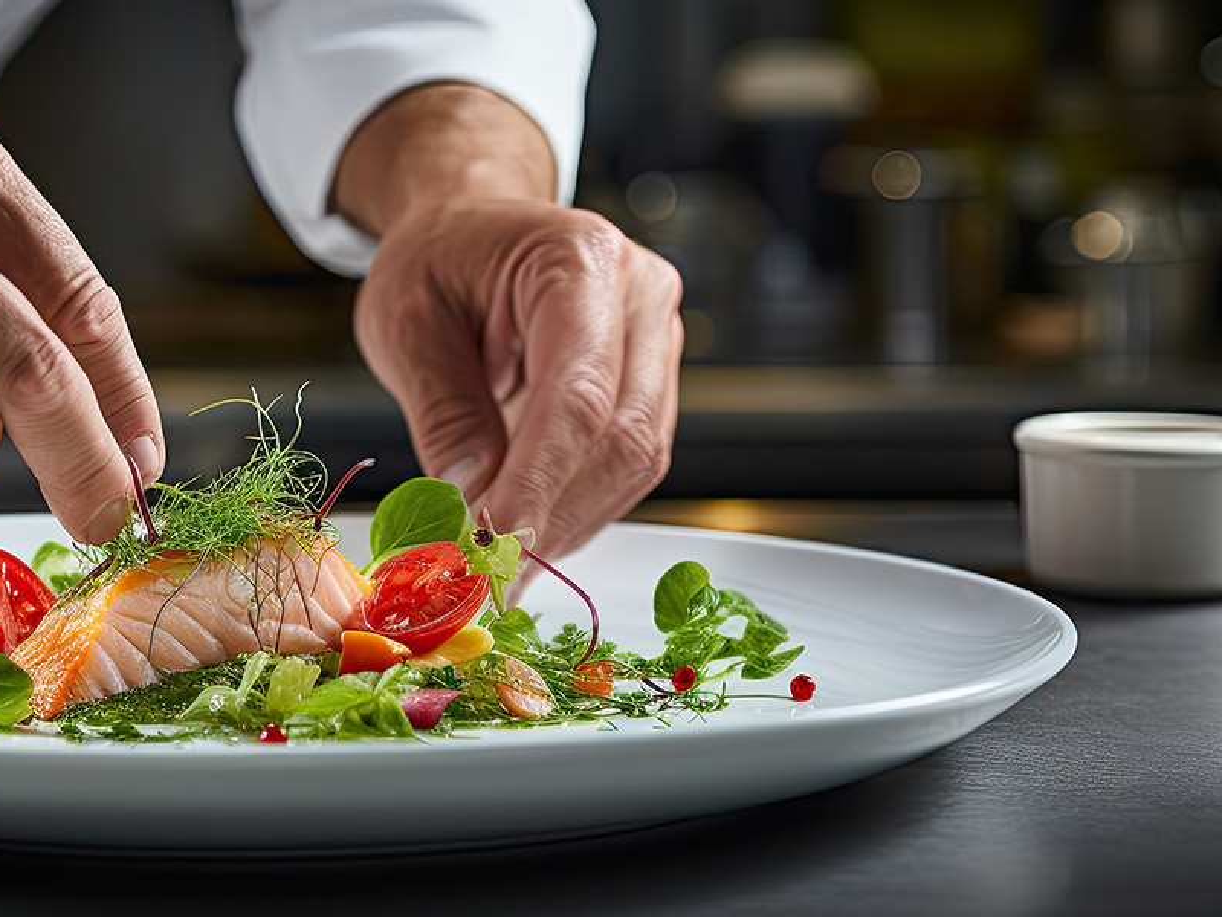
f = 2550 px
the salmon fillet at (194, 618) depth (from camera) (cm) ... 54.1
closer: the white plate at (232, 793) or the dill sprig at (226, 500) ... white plate
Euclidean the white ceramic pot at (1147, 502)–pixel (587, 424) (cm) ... 15.1
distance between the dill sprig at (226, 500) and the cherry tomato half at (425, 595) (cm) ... 5.0
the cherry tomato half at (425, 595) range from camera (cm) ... 55.0
